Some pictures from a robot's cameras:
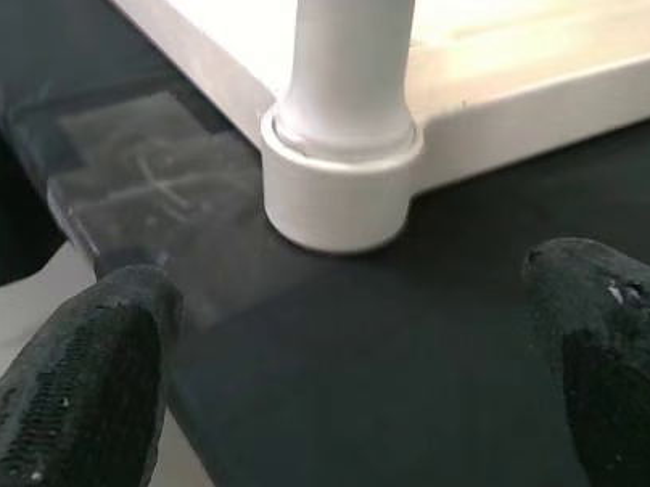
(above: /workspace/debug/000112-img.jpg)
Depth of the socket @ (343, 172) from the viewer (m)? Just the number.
0.196
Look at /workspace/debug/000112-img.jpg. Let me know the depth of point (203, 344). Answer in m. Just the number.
0.184
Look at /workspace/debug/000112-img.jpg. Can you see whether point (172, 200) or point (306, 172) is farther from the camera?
point (172, 200)
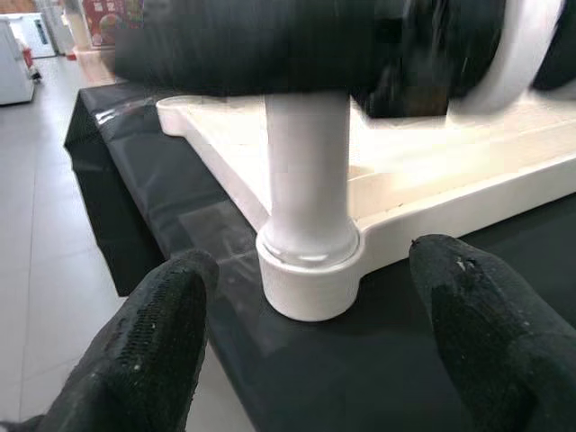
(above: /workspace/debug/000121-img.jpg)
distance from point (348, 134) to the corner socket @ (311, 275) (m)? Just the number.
0.074
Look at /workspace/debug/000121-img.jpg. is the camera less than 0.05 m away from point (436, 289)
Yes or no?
No
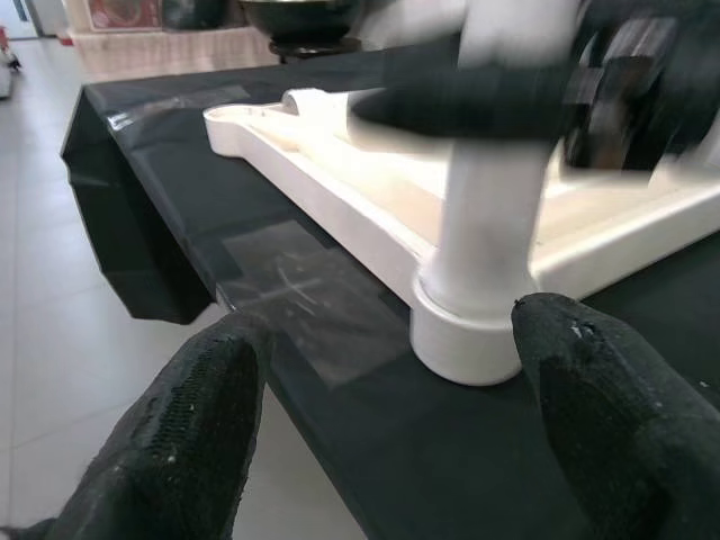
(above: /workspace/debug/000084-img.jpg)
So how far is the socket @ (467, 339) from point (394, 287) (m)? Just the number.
0.077
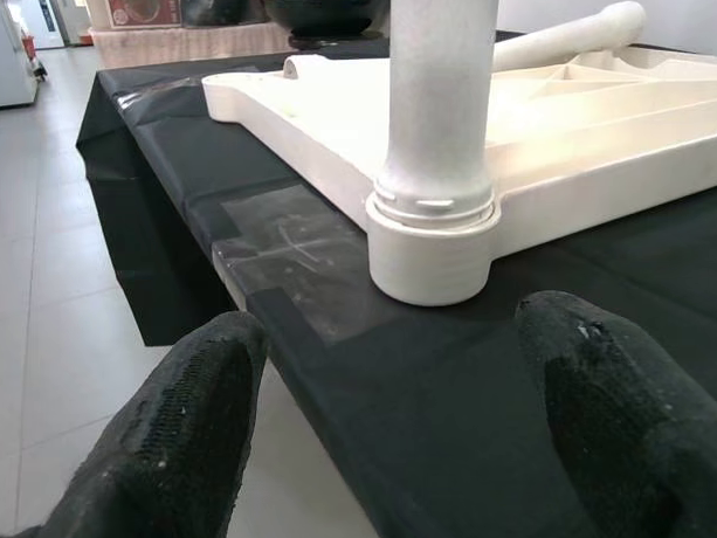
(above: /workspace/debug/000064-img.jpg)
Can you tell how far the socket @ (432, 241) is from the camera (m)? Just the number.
0.192
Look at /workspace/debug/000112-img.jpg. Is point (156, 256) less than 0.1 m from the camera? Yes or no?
No
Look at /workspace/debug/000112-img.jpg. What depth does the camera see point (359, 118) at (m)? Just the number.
0.193
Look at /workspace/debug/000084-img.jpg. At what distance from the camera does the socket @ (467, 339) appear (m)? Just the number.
0.197
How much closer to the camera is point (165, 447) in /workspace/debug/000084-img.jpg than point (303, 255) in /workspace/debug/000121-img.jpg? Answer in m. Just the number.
0.122
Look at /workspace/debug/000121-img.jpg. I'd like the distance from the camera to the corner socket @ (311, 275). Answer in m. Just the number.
0.188
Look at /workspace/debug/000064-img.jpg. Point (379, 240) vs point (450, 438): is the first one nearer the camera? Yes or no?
No
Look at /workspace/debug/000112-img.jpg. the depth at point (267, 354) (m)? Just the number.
0.182
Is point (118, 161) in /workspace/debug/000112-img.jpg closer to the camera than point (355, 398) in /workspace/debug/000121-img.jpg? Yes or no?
No
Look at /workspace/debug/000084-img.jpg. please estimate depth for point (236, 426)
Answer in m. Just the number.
0.077
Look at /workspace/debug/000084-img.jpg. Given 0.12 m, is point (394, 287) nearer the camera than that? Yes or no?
No
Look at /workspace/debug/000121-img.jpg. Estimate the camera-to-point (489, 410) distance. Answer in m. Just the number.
0.067
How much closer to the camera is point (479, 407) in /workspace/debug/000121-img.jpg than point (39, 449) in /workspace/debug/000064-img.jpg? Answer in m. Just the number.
0.807
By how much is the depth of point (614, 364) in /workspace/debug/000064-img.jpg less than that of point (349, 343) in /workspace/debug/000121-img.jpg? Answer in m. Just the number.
0.128
